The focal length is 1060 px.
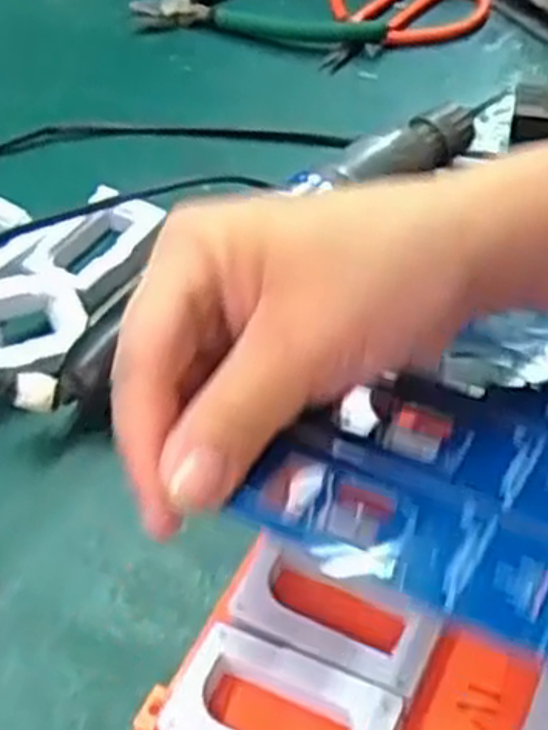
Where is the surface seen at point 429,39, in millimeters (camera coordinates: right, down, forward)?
(87, -184, 593)

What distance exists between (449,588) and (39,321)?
0.235 metres

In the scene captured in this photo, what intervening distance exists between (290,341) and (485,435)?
7.0 cm

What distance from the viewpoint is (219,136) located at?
0.533m

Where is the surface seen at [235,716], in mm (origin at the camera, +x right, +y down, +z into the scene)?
(-12, 104, 324)

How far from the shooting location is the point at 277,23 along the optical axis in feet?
1.967

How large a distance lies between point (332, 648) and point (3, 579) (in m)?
0.117

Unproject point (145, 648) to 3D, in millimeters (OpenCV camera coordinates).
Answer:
(-41, 89, 339)

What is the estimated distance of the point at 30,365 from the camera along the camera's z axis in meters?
0.397

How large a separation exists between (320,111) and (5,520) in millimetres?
274

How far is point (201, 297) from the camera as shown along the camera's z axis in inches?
10.66

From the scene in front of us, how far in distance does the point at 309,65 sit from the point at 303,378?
0.358m

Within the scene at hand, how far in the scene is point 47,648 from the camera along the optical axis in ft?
1.123

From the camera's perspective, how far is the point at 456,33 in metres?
0.594

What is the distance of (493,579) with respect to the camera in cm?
25.6

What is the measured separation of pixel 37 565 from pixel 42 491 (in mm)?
31

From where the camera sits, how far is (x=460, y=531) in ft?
0.875

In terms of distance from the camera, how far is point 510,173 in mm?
290
